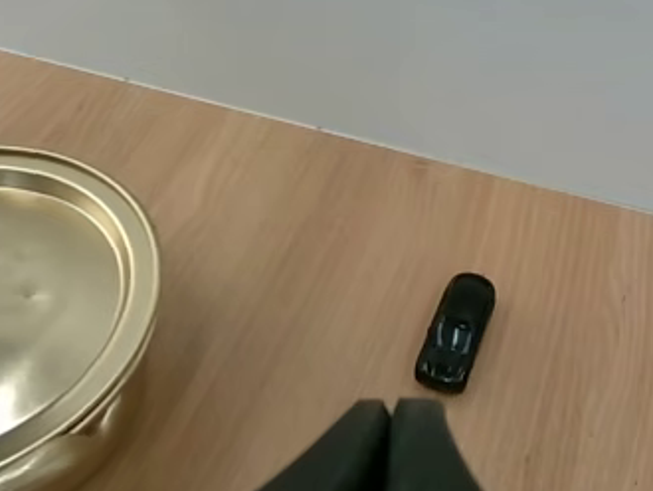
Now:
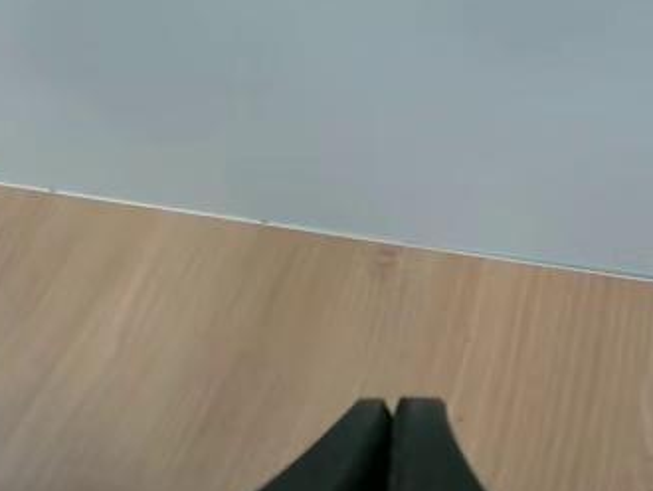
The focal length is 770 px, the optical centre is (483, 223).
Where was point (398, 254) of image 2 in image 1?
[429, 164]
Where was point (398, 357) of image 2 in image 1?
[434, 232]
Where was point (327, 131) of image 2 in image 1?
[411, 57]
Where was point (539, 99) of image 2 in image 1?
[581, 52]
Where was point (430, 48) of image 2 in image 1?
[518, 4]
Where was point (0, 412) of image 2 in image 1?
hidden
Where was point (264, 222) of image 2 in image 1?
[319, 129]
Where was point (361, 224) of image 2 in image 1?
[404, 139]
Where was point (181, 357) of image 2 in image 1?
[258, 214]
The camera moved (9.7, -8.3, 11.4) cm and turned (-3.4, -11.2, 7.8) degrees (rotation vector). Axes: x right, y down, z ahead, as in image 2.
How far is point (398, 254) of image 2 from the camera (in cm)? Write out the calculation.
In image 1: (429, 164)
Lens distortion: small
Corrected for the turn = (429, 164) rotated by (3.4, 11.2, -7.8) degrees = (569, 115)
Shift in x = 569 - 398 = 171 px
Pixels from centre = 569 - 483 = 86 px
Depth = (focal length · move right - pixels from centre · move ahead) / shift = (770 · 9.7 - 86 · 11.4) / 171 = (7469 - 980.4) / 171 = 6488.6 / 171 = 37.9 cm
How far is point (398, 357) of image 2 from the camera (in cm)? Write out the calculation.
In image 1: (434, 232)
Lens distortion: small
Corrected for the turn = (434, 232) rotated by (3.4, 11.2, -7.8) degrees = (583, 182)
Shift in x = 583 - 398 = 185 px
Pixels from centre = 583 - 483 = 100 px
Depth = (focal length · move right - pixels from centre · move ahead) / shift = (770 · 9.7 - 100 · 11.4) / 185 = (7469 - 1140) / 185 = 6329 / 185 = 34.2 cm
